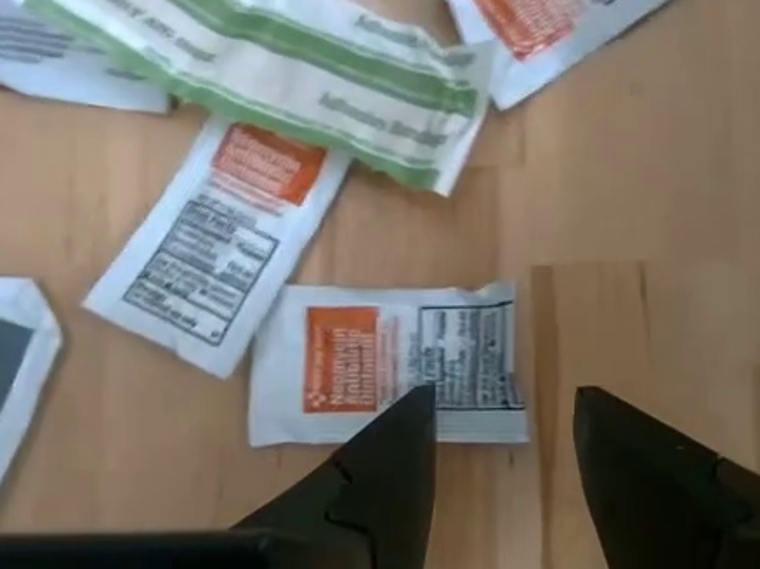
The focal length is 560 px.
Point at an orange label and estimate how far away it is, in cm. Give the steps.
Location: (339, 373)
Endpoints: (340, 307), (340, 412)
Apparent span = 412 − 307 = 105 px
Real span ≈ 2.1 cm
Distance = focal length × real span ÷ apparent span = 560 × 2.1 ÷ 105 = 11.2 cm
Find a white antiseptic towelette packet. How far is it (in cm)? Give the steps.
Location: (200, 269)
Endpoints: (156, 341), (278, 137)
Apparent span = √((278 − 156)² + (341 − 137)²) = 238 px
Real span ≈ 4.8 cm
Distance = focal length × real span ÷ apparent span = 560 × 4.8 ÷ 238 = 11.3 cm
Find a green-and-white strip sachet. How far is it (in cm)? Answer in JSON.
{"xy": [323, 73], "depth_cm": 11.6}
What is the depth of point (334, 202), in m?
0.116
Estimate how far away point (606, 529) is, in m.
0.089
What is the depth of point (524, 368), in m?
0.116
